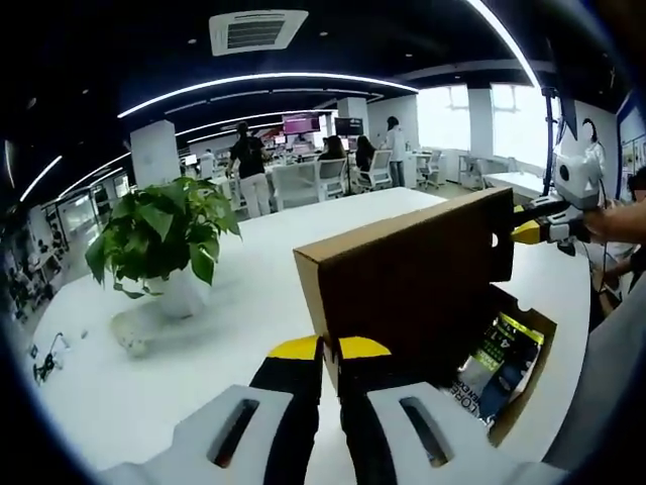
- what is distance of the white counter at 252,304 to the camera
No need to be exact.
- 43 cm
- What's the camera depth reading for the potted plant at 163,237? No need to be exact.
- 23 cm
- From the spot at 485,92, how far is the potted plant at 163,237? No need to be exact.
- 572 cm
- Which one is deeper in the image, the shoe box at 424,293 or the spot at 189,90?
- The spot at 189,90
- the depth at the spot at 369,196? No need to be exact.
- 110 cm
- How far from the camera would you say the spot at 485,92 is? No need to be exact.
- 295 cm
